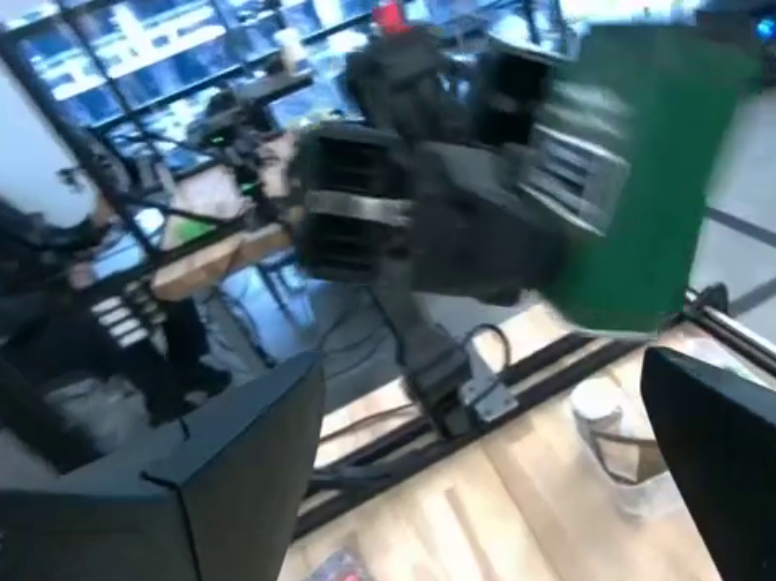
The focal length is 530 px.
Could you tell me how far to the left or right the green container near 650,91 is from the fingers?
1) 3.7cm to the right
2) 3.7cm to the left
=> 1) 3.7cm to the right
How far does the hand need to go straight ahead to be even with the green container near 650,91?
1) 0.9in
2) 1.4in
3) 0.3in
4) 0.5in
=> 2) 1.4in
